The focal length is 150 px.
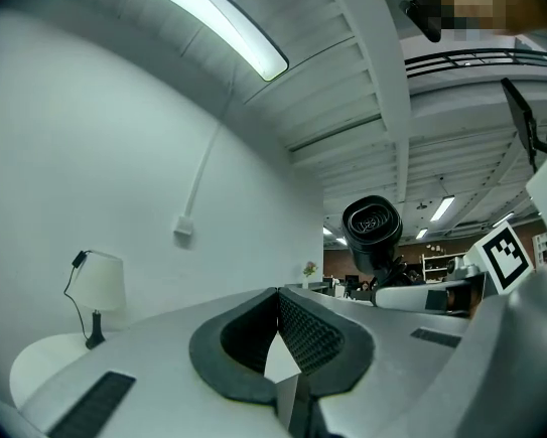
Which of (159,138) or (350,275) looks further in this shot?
(350,275)

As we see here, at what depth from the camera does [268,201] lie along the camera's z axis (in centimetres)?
136.9

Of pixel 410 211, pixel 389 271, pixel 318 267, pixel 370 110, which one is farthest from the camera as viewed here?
pixel 410 211

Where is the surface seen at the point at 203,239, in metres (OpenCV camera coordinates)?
(-0.414, 0.122, 0.859)

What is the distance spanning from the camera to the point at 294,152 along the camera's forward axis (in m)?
1.795

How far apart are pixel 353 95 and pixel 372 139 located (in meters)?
0.461

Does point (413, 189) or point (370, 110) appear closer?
point (370, 110)

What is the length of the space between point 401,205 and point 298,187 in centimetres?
225.6

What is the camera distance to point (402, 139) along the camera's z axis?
1.104m

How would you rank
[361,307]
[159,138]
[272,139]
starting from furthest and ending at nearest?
1. [272,139]
2. [159,138]
3. [361,307]

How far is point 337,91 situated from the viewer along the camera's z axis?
1003 mm

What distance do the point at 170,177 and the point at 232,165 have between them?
0.468 metres

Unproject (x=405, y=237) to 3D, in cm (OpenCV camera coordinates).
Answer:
(454.8, 66.1, 424.2)

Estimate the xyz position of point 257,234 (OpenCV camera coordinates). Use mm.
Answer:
(-129, 121, 1205)

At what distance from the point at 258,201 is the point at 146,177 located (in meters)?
0.822

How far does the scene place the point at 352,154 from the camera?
1759mm

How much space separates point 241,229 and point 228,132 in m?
0.774

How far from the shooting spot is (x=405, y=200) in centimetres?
231.8

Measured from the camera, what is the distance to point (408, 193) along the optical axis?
7.533 feet

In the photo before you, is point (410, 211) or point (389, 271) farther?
point (410, 211)

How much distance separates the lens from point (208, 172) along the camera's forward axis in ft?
3.037

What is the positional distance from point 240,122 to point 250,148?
0.855 feet

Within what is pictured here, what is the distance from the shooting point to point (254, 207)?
122.0cm
